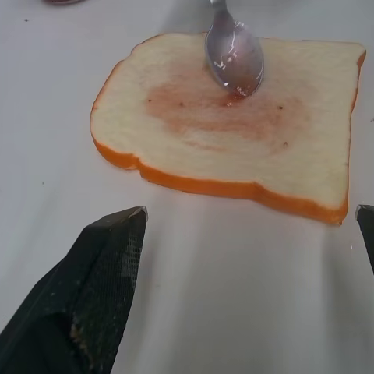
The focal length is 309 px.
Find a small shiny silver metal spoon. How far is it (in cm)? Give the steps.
Pixel: (234, 54)
Endpoints: (205, 48), (261, 48)
Size in pixels = 261 - 205 = 56 px
Real size ≈ 3.1 cm
Depth = focal length × real size / size in pixels = 309 × 3.1 / 56 = 17.1 cm
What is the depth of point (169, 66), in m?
0.171
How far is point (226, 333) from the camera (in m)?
0.116
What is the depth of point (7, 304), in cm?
12.8
